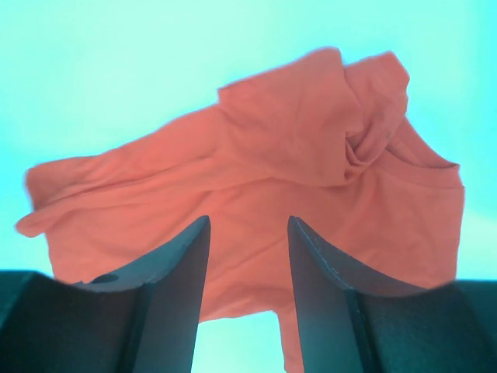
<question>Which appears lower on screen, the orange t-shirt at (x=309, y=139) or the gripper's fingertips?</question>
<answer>the gripper's fingertips</answer>
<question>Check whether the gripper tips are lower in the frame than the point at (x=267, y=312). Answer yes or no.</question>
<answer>no</answer>
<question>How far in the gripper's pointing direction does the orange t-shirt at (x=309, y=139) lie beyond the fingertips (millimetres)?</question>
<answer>about 185 millimetres</answer>
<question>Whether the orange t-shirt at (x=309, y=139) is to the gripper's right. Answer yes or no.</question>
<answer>yes</answer>
